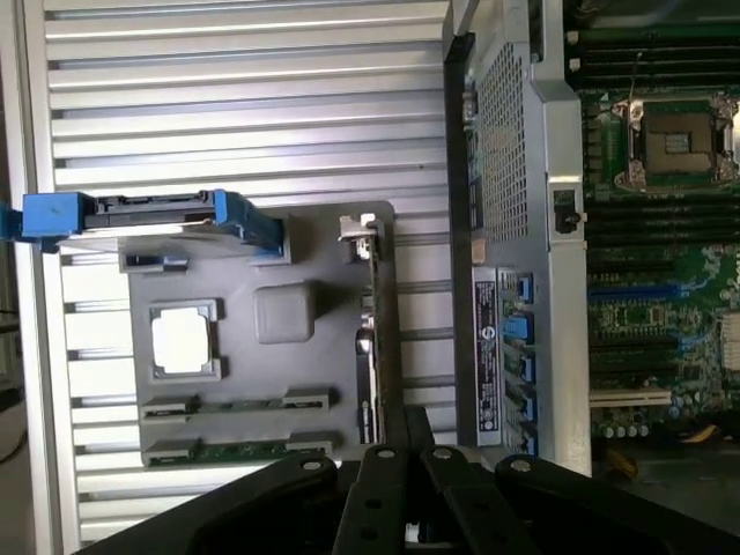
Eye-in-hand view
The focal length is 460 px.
I need the actual distance from the chip located at (184, 341) to the ram located at (237, 450), not the on-screen one. Give it in cm. Leave out the unit.
9.8
Tell me the distance from the viewpoint to the upright drive located at (150, 211). Give it in cm. Leave out the unit.
22.0
Looking at this photo, what's the depth of the chip located at (184, 341), in cm? Leave out the unit.
35.5
Is the ram located at (237, 450) or is the card located at (372, 346) the farther one from the camera?
ram
Work out how far the card located at (372, 346) is from the motherboard located at (659, 232). Give it in cm. Leave out the unit.
24.6
Depth estimate for the grey holder located at (306, 398), please. Give it in cm. Leave out the unit.
35.0
